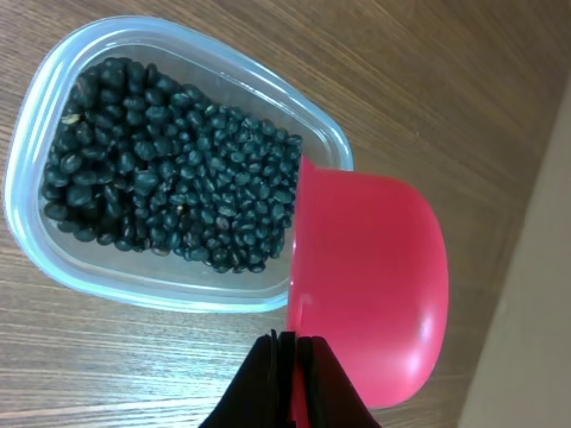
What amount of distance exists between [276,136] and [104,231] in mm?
105

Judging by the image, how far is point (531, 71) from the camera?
447 millimetres

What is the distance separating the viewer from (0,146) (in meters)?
0.195

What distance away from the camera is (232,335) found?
0.964 ft

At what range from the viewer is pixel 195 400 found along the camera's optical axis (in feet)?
0.943

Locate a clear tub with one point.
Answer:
(36, 239)

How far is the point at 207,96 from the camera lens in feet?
0.669

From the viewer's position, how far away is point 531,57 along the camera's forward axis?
44.1 centimetres

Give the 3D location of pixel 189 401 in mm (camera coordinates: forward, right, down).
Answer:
(285, -70, 138)

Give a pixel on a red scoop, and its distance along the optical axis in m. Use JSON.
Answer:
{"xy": [374, 274], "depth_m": 0.116}

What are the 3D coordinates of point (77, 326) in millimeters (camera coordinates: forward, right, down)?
(232, -124, 67)

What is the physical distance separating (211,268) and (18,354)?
0.118 metres

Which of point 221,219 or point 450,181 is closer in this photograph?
point 221,219

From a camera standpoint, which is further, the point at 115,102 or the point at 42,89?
the point at 115,102

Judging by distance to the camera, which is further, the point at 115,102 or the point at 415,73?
the point at 415,73

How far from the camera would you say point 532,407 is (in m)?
0.466

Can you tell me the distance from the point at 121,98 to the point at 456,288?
413 mm

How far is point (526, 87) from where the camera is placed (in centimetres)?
44.7

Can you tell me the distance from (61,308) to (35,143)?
0.114 metres
